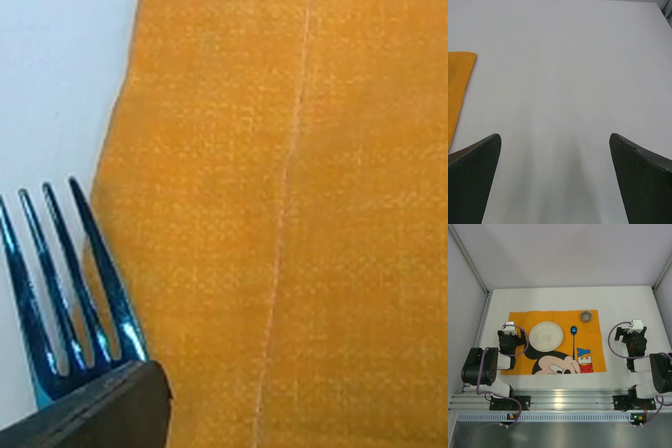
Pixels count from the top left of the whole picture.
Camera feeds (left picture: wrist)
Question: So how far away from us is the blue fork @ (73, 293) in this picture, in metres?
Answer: ~0.203 metres

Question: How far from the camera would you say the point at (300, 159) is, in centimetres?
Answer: ~20.4 centimetres

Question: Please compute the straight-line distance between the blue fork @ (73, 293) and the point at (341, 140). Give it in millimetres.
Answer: ~69 millimetres

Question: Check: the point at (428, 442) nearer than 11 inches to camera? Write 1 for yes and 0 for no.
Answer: 1

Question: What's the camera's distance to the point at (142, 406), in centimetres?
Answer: ~14.2 centimetres

